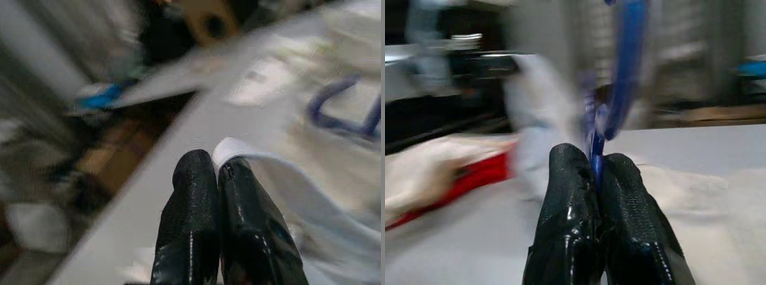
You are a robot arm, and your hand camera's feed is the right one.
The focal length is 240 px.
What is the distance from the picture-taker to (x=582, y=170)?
0.075 m

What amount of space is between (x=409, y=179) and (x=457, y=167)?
0.297ft

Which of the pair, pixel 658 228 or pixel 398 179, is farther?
pixel 398 179

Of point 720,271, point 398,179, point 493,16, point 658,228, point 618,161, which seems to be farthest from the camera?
point 493,16

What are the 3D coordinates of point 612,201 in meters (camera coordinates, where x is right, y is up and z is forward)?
(0.010, -0.017, 0.067)

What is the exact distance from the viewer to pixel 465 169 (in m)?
0.553

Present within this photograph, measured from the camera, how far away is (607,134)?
0.083m

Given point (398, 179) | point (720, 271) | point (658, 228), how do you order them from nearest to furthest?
point (658, 228)
point (720, 271)
point (398, 179)

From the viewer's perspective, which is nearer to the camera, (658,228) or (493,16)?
(658,228)

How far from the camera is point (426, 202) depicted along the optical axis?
0.474 m

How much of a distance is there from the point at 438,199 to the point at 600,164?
1.672ft

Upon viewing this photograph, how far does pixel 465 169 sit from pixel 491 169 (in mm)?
57

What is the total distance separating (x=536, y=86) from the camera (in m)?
0.304

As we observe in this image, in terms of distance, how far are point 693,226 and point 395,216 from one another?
0.515 m

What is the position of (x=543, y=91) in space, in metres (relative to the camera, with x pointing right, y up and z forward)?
(-0.040, 0.062, 0.307)

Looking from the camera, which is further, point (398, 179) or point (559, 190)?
point (398, 179)

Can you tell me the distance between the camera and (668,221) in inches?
2.56

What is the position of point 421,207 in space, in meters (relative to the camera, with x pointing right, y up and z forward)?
(-0.309, -0.136, 0.489)

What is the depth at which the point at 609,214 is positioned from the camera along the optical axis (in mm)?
66

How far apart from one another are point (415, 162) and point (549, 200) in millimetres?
564

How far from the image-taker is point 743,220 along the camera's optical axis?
224mm

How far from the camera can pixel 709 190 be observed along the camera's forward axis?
26.7cm

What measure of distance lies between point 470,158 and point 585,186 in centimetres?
55.4
